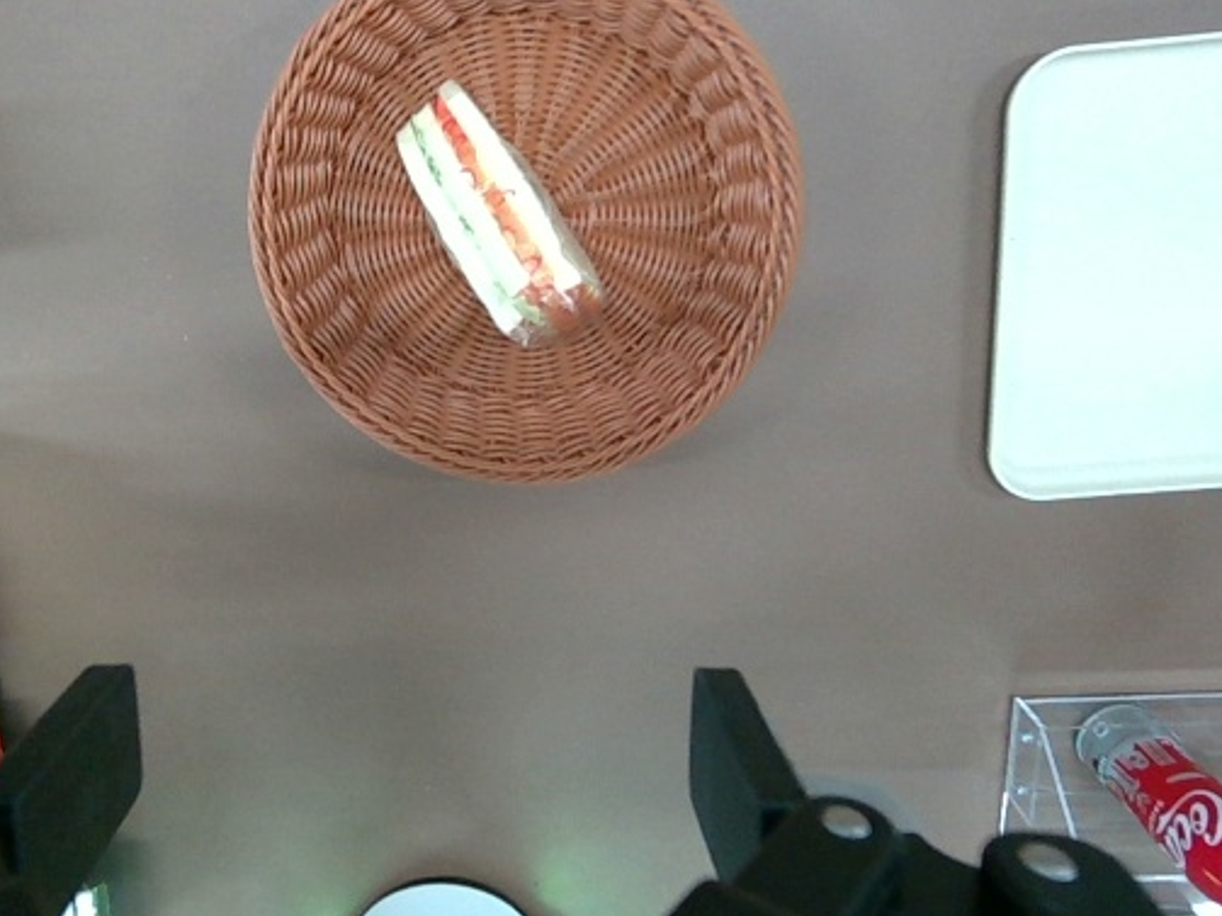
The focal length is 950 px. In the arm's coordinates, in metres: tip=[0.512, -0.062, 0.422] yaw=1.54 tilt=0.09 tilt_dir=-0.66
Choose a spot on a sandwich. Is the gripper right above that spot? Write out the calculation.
Sandwich: at (496, 217)
Where the gripper would land: (505, 299)
Error right in the image ~ -0.001 m
Error up in the image ~ 0.056 m
Image right, in the arm's axes = (cos(yaw), sin(yaw)) = (cos(1.54), sin(1.54)) = (0.031, 1.000)
Image up, in the arm's axes = (-sin(yaw), cos(yaw)) = (-1.000, 0.031)
Move = error right * image right + error up * image up = -0.001 * (0.031, 1.000) + 0.056 * (-1.000, 0.031) = (-0.056, 0.001) m
New position = tip + move = (0.512, -0.062) + (-0.056, 0.001) = (0.456, -0.061) m
Length of the move = sqrt((-0.056)**2 + 0.001**2) = 0.056 m
Lined up (within 0.02 m)? 0.056 >= 0.02, so no
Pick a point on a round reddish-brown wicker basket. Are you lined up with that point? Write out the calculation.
Round reddish-brown wicker basket: at (341, 321)
Where the gripper would land: (505, 299)
Error right in the image ~ -0.096 m
Error up in the image ~ -0.009 m
Image right, in the arm's axes = (cos(yaw), sin(yaw)) = (cos(1.54), sin(1.54)) = (0.031, 1.000)
Image up, in the arm's axes = (-sin(yaw), cos(yaw)) = (-1.000, 0.031)
Move = error right * image right + error up * image up = -0.096 * (0.031, 1.000) + (-0.009) * (-1.000, 0.031) = (0.006, -0.096) m
New position = tip + move = (0.512, -0.062) + (0.006, -0.096) = (0.518, -0.158) m
Length of the move = sqrt(0.006**2 + (-0.096)**2) = 0.096 m
Lined up (within 0.02 m)? 0.096 >= 0.02, so no
